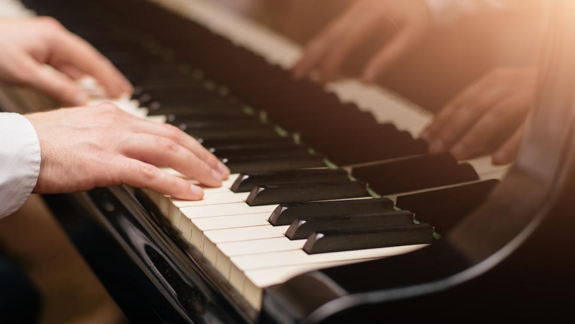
Operator: How long is the white piano key at pixel 315,258?
Robot: 13.5 cm
